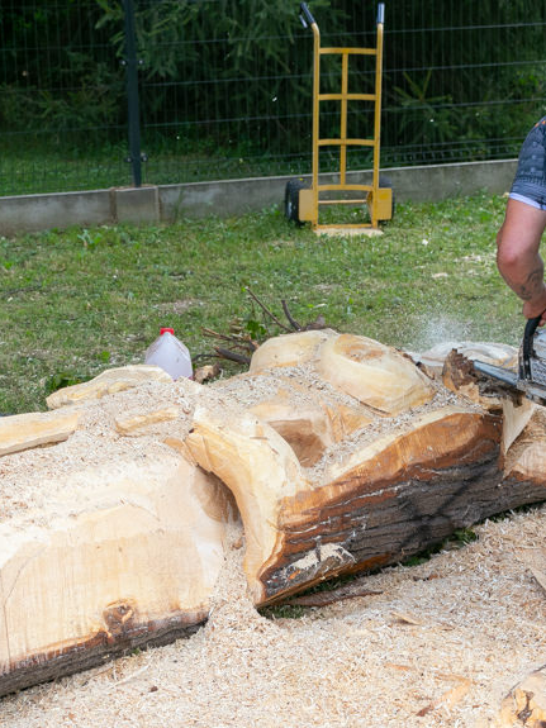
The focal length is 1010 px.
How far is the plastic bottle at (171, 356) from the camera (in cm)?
431.6
